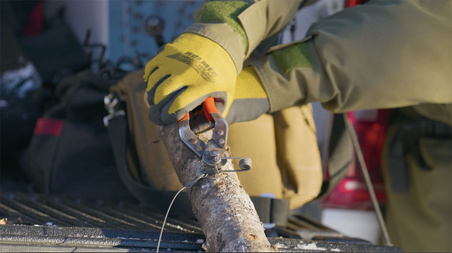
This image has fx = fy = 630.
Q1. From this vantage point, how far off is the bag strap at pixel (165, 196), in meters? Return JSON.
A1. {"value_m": 0.963}

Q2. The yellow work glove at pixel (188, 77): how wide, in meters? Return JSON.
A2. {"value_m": 0.120}

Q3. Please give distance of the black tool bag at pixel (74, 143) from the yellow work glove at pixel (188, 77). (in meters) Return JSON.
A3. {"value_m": 0.398}

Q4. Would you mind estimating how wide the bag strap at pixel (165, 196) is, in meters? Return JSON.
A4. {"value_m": 0.034}

